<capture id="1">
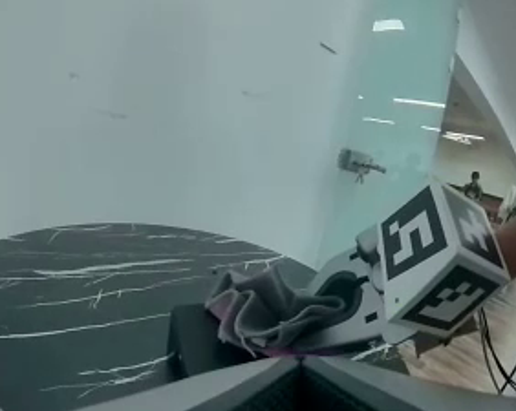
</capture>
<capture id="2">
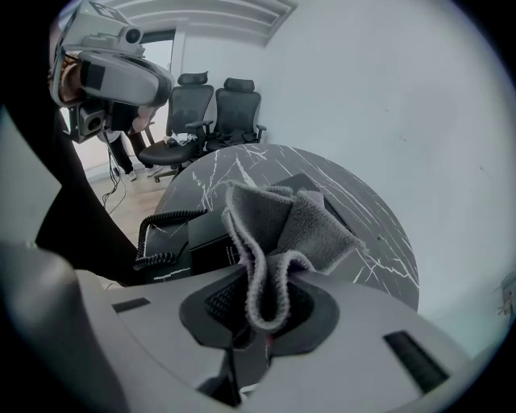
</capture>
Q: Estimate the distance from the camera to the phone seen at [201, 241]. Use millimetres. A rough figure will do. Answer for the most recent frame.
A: 142 mm
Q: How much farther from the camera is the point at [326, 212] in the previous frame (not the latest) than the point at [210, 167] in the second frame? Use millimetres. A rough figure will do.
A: 827 mm
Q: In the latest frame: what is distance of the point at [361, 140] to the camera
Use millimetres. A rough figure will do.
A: 477 mm
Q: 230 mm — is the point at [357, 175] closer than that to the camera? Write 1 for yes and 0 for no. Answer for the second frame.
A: 0
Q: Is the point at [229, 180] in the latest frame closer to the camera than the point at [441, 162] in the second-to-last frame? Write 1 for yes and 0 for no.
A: 1
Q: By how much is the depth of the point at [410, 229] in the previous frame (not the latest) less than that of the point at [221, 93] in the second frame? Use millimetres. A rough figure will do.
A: 906 mm
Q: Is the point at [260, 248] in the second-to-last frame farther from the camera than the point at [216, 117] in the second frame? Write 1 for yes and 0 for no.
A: 0
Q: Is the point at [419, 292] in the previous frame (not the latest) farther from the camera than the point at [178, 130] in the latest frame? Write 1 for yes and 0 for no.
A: 0
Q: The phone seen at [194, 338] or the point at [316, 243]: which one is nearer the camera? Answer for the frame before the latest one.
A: the phone seen at [194, 338]
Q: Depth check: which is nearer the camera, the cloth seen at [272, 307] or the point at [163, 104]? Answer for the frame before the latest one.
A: the cloth seen at [272, 307]
